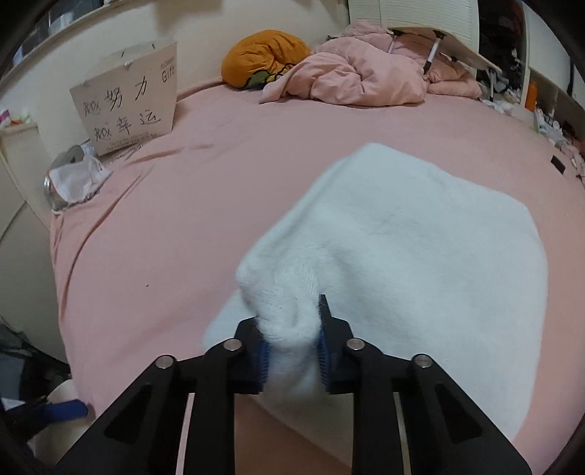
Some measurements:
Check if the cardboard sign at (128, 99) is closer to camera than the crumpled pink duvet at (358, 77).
Yep.
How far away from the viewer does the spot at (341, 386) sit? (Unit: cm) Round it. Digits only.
7
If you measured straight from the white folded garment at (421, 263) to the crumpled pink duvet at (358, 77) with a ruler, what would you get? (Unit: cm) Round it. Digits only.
57
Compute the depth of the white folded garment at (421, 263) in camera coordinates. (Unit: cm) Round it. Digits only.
14
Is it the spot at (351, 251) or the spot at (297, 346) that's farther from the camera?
spot at (351, 251)
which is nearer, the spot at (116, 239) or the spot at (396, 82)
spot at (116, 239)
